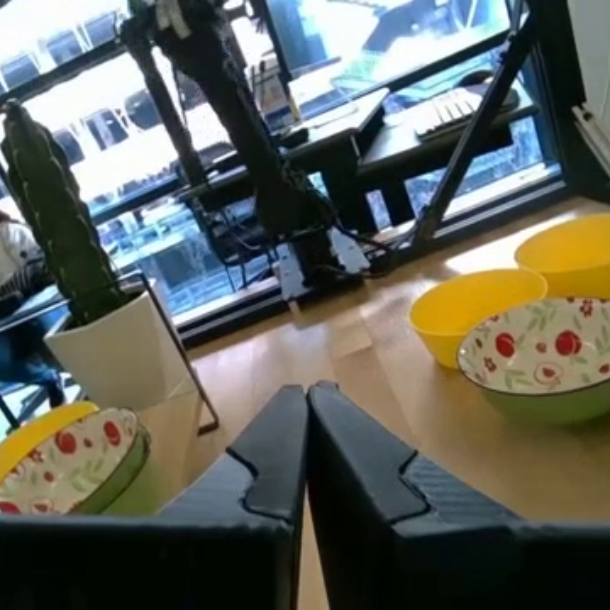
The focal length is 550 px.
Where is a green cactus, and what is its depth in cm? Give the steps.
Pixel: (55, 210)
Endpoints: (27, 223), (78, 199)
Span in the image = sqrt((78 - 27)**2 + (223 - 199)**2) = 56 px
Actual span ~ 5.8 cm
Depth = focal length * actual span / span in the image = 550 * 5.8 / 56 = 57.0 cm
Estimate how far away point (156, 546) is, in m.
0.03
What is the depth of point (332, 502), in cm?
7.9
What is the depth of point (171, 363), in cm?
58.3
